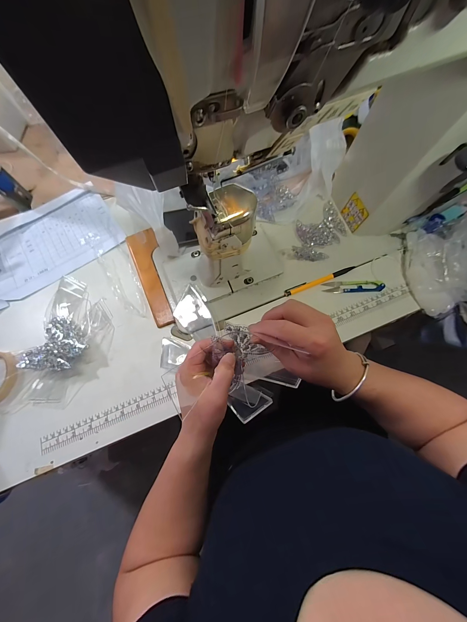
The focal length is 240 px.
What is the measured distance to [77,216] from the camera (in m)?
0.522

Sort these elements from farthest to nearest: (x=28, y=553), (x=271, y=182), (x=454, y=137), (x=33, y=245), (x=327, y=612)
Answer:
(x=28, y=553)
(x=33, y=245)
(x=271, y=182)
(x=454, y=137)
(x=327, y=612)

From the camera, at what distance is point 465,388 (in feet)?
4.352

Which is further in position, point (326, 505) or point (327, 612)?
point (326, 505)

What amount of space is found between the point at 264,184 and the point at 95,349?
0.435 m

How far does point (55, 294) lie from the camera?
0.452 meters

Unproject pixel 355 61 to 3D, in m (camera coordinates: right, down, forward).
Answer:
(0.067, -0.138, 0.134)

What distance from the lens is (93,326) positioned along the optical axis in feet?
1.410

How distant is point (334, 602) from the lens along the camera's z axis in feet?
0.524

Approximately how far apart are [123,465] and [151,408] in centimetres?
78.8

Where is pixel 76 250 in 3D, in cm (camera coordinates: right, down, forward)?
(-31.9, -12.4, 49.2)

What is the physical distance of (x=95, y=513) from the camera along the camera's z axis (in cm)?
98.1

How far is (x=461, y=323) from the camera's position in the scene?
0.448m

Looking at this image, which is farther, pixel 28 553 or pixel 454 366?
pixel 454 366

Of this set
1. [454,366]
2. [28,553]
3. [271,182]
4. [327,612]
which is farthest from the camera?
[454,366]

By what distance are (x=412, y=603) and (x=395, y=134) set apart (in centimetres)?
46.8

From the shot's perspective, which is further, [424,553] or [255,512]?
[255,512]

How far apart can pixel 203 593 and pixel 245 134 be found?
36.5cm

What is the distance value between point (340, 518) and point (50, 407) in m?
0.423

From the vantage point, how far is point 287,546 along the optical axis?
0.651ft

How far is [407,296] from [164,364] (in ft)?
1.412

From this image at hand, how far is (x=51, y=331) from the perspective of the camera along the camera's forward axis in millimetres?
376

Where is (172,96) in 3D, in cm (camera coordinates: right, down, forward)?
(-3.0, -10.5, 11.8)
